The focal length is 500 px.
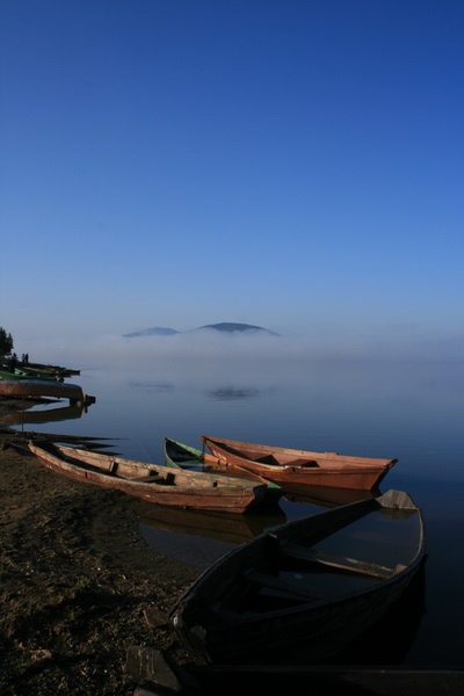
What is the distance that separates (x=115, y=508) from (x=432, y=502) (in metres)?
10.4

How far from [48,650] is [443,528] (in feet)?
37.9

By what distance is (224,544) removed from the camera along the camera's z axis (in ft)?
38.9

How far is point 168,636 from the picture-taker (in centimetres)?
651

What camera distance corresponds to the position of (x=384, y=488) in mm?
19438

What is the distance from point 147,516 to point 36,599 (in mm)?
6414

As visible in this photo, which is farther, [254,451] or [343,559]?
[254,451]

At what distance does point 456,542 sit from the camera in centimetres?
1280

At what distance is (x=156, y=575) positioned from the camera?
29.9ft

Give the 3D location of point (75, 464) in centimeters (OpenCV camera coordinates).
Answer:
(-527, 394, 1694)

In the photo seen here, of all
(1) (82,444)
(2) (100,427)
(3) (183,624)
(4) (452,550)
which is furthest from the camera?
(2) (100,427)

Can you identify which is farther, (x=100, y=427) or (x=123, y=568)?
(x=100, y=427)

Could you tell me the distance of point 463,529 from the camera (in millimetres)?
13875

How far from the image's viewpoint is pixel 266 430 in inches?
1316

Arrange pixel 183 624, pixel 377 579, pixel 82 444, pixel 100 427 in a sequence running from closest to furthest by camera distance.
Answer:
pixel 183 624
pixel 377 579
pixel 82 444
pixel 100 427

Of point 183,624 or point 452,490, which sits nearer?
point 183,624

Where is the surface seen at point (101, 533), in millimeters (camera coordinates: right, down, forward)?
(-3037, 4305, 11664)

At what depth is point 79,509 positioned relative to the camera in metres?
13.0

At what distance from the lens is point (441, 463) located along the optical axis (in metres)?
23.8

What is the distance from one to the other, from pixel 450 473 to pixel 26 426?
2558 cm

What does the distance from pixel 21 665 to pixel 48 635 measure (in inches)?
27.4

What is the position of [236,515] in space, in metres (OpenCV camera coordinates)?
(0.11, 4.49, 13.42)

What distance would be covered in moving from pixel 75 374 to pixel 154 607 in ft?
234
